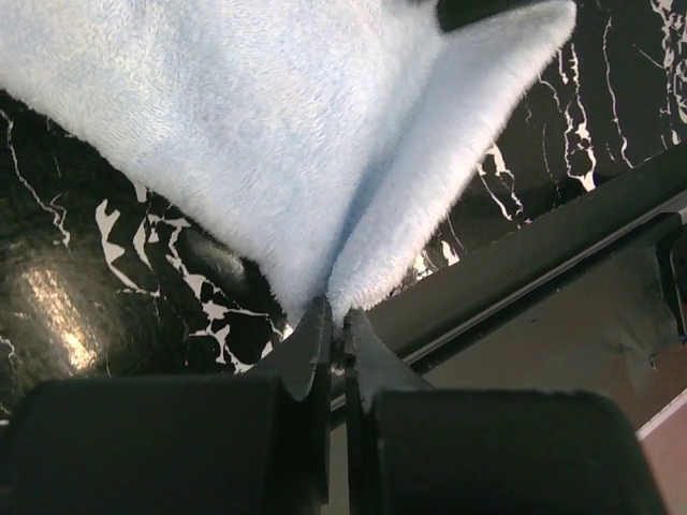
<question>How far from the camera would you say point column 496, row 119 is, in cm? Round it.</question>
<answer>16 cm</answer>
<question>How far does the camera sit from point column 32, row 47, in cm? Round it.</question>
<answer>13 cm</answer>
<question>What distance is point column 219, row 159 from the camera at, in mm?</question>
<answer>152 mm</answer>
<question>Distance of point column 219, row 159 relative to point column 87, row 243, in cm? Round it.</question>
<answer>6 cm</answer>
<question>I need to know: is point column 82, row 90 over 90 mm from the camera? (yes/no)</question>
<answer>yes</answer>
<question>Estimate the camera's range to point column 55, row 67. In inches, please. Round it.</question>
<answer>5 in</answer>
